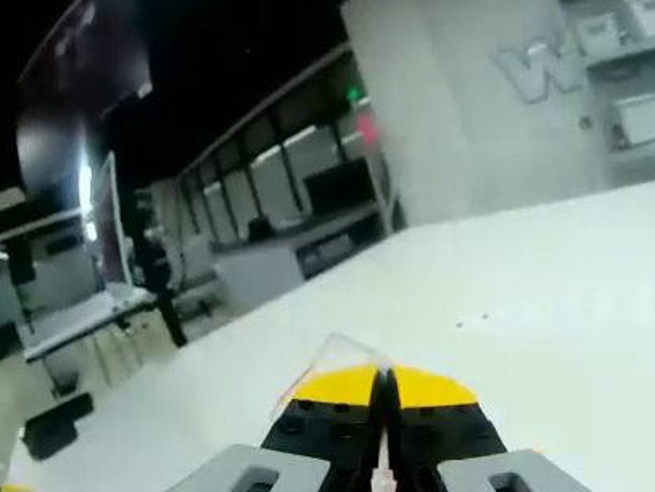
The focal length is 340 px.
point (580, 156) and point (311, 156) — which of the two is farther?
point (311, 156)

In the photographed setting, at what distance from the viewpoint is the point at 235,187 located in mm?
5001

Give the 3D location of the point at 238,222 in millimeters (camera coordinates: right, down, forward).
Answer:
(-1386, -341, 5199)

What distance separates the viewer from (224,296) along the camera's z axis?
291.7 centimetres

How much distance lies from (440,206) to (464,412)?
2.715 metres

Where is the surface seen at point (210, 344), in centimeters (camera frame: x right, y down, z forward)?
(-22.0, 18.5, 58.9)

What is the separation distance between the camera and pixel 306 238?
90.91 inches

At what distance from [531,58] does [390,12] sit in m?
1.237

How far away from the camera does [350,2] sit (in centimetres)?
251.3

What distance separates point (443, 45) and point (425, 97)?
50.4 cm

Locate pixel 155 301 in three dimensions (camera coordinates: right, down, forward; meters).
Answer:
(-0.382, 0.129, 0.680)

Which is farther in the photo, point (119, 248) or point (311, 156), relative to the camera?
point (311, 156)

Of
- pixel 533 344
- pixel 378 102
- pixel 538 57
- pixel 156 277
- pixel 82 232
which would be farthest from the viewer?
pixel 82 232

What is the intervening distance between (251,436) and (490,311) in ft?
0.997

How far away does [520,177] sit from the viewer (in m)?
2.281

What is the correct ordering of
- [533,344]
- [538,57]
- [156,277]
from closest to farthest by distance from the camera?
[533,344] → [156,277] → [538,57]

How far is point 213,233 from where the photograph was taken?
5511mm

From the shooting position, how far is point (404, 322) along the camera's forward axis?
0.440 meters

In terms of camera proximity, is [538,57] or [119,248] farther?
[538,57]

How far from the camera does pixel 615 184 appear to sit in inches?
69.88

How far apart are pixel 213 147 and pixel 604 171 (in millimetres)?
5102

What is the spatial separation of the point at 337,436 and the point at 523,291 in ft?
1.310

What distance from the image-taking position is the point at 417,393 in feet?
0.291
